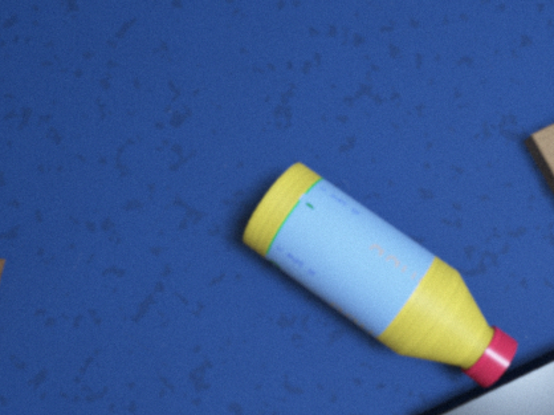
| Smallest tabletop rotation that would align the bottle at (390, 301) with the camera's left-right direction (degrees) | 36 |
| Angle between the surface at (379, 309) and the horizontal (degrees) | 33 |
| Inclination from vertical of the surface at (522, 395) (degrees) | 90 |
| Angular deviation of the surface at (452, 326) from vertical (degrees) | 64 |
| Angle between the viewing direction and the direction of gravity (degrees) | 13 |
